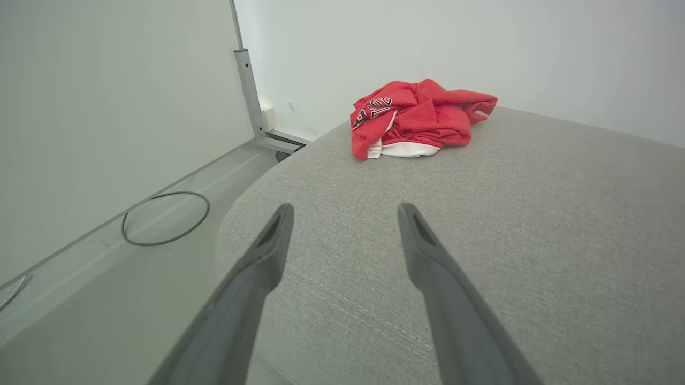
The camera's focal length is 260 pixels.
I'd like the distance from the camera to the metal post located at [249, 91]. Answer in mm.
approximately 849 millimeters
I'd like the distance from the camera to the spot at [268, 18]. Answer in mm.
approximately 783 millimeters
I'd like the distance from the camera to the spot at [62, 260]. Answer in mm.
approximately 583 millimeters
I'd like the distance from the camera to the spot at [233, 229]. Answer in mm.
approximately 288 millimeters
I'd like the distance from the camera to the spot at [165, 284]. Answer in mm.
approximately 590 millimeters
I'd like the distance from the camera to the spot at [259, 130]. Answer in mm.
approximately 940 millimeters
